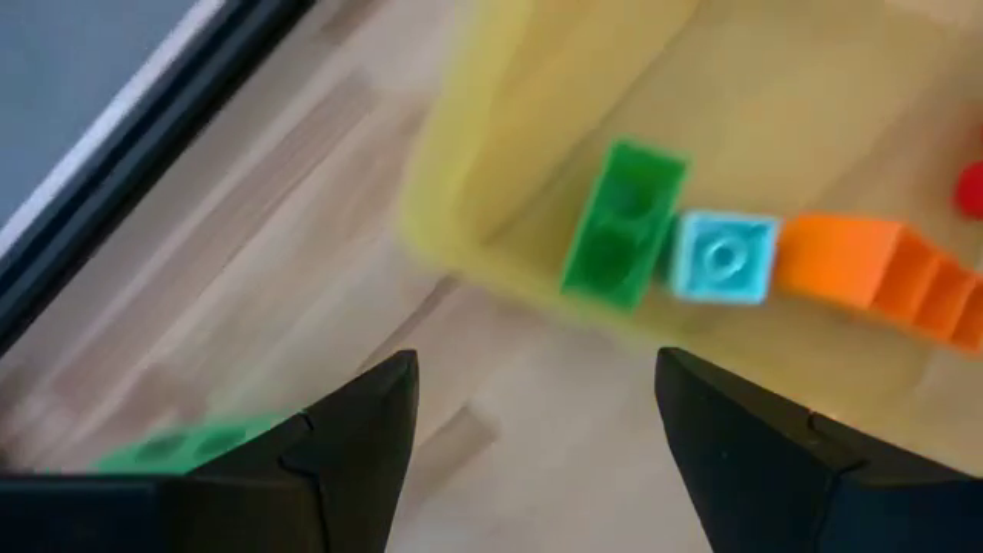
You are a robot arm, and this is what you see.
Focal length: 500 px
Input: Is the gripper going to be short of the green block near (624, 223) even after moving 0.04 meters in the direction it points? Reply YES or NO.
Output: YES.
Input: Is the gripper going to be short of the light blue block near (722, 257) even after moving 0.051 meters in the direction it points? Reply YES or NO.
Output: YES.
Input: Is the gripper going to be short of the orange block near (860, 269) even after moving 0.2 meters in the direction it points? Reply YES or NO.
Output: NO.
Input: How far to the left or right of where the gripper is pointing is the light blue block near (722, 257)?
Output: 3.2 inches right, more or less.
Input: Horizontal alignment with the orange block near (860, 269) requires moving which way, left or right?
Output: The answer is right.
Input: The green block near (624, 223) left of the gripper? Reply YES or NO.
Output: NO.
